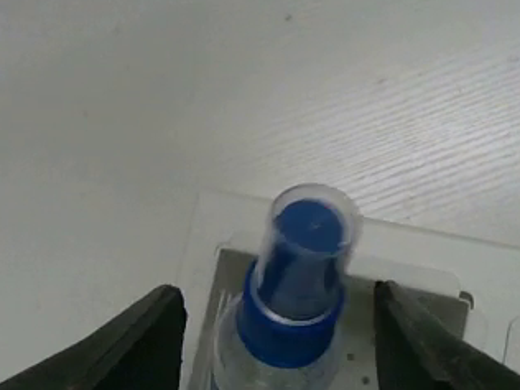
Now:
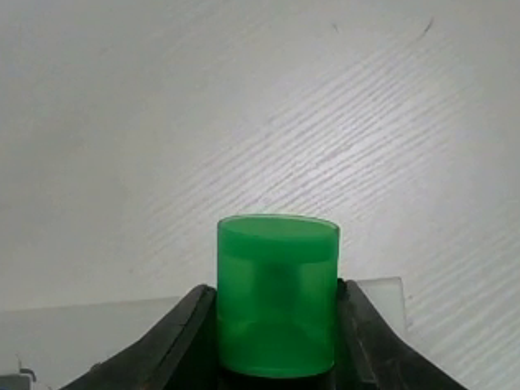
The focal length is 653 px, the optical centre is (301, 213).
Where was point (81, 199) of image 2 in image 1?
[373, 136]
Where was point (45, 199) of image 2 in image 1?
[338, 126]
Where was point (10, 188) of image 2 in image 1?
[306, 106]
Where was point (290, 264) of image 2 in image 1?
moved
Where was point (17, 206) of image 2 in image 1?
[309, 125]
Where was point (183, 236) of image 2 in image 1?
[466, 198]
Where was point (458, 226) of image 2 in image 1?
out of view
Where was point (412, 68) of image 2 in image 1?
out of view
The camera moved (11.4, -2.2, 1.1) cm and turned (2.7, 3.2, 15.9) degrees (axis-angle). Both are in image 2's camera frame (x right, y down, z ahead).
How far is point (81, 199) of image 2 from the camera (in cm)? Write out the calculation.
In image 1: (373, 136)
Lens distortion: small
Corrected for the turn = (373, 136) rotated by (-2.7, -3.2, -15.9) degrees = (317, 155)
Disparity in x = 317 - 81 = 236 px
Pixels from centre = 317 - 301 = 16 px
Depth = (focal length × move right - pixels from centre × move ahead) / disparity = (653 × 11.4 - 16 × 1.1) / 236 = (7444.2 - 17.6) / 236 = 7426.6 / 236 = 31.5 cm
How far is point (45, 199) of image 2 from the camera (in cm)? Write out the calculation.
In image 1: (338, 126)
Lens distortion: small
Corrected for the turn = (338, 126) rotated by (-2.7, -3.2, -15.9) degrees = (281, 155)
Disparity in x = 281 - 45 = 236 px
Pixels from centre = 281 - 301 = -20 px
Depth = (focal length × move right - pixels from centre × move ahead) / disparity = (653 × 11.4 - (-20) × 1.1) / 236 = (7444.2 - (-22)) / 236 = 7466.2 / 236 = 31.6 cm
